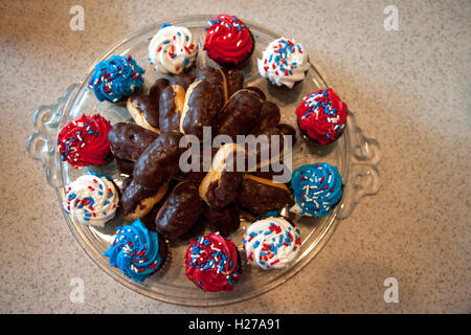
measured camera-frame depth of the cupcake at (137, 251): 16.4 inches
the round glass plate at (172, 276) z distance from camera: 17.7 inches
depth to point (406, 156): 19.4 inches
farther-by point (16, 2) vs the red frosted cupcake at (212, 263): 4.6 inches
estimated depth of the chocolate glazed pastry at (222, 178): 15.6 inches
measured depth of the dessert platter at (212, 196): 15.9 inches
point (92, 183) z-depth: 17.0 inches
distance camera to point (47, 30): 20.5 inches
